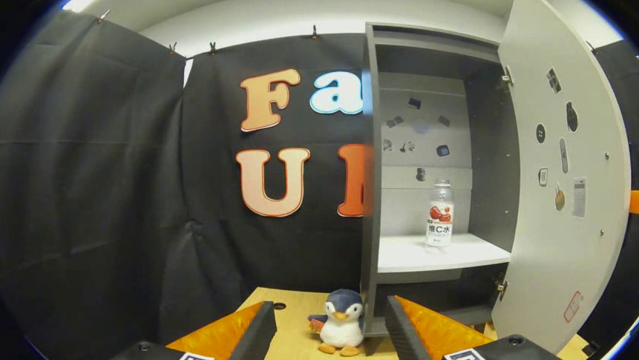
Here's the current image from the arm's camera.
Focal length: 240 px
How far is the cabinet shelf located at <441, 259> from me, looking through this camera? Reply in plain English. Answer: In this image, the depth of the cabinet shelf located at <441, 259> is roughly 47.8 cm.
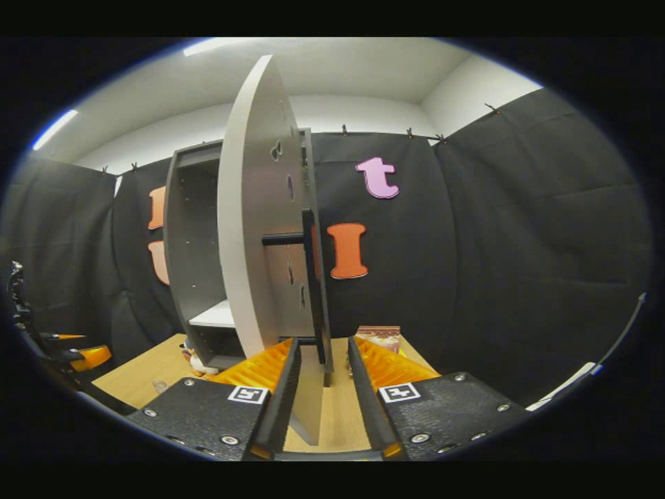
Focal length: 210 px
How far is the patterned packet located at <378, 336> from me, looking through this camera? Reply in plain English. Answer: In this image, the depth of the patterned packet located at <378, 336> is roughly 72.4 cm.
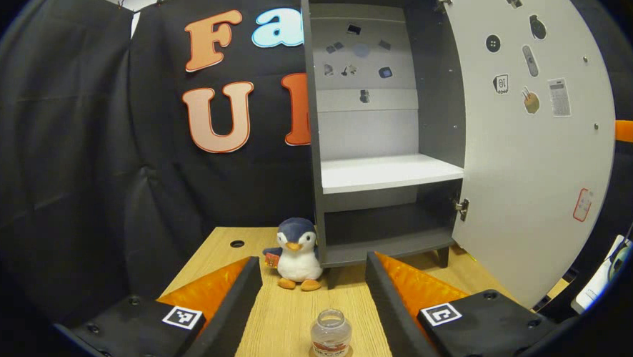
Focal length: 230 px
How far is the plush penguin located at <298, 261> from me, looking through this camera? Reply in plain English. Answer: In this image, the depth of the plush penguin located at <298, 261> is roughly 58.6 cm.
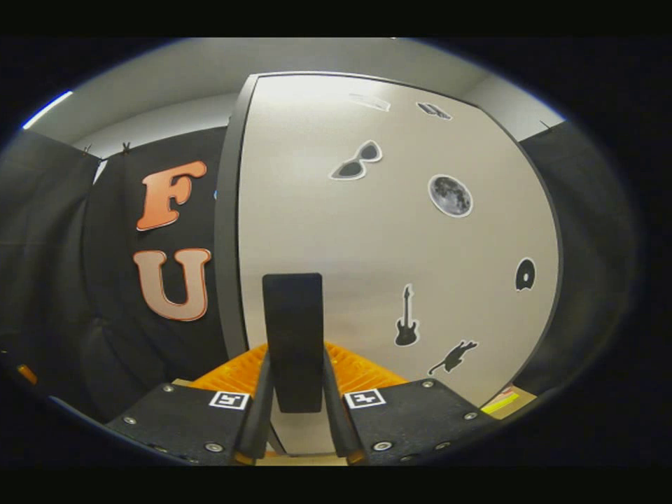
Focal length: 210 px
How far is the cabinet door located at <397, 245> from me, looking through this camera? Reply in plain English. Answer: In this image, the depth of the cabinet door located at <397, 245> is roughly 15.7 cm.
